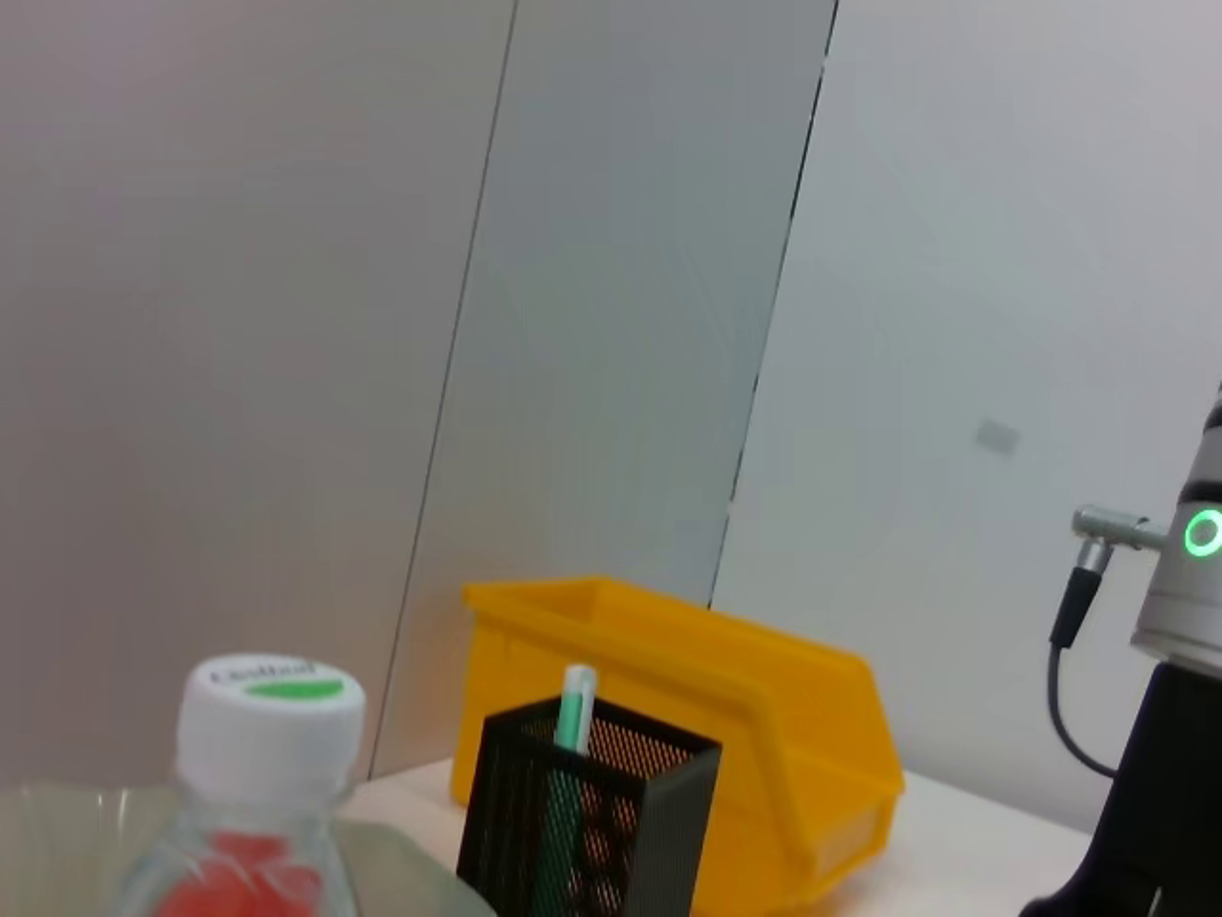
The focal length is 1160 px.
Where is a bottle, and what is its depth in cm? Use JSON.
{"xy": [256, 803], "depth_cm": 20.2}
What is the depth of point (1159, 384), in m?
0.863
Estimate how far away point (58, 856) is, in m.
0.416
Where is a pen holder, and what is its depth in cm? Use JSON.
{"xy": [581, 822], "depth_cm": 42.4}
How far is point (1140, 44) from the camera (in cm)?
87.9
